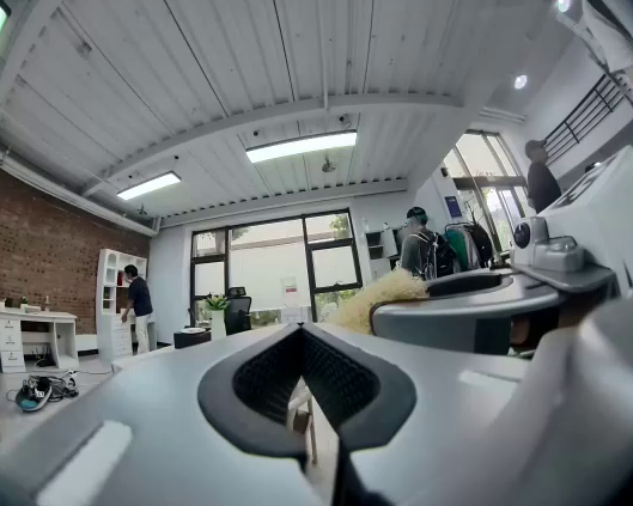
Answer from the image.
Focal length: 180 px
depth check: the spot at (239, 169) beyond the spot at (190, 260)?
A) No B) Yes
A
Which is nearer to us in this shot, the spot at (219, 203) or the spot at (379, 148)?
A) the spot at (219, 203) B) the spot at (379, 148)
B
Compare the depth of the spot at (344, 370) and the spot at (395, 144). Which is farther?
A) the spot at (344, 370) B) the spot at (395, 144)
B
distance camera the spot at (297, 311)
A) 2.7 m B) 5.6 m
A
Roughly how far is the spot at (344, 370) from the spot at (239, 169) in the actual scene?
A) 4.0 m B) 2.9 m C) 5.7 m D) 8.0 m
B
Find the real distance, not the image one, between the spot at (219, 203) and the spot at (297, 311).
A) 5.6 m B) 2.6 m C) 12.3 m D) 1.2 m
B
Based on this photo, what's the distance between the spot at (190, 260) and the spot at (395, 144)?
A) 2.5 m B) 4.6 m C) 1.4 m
B
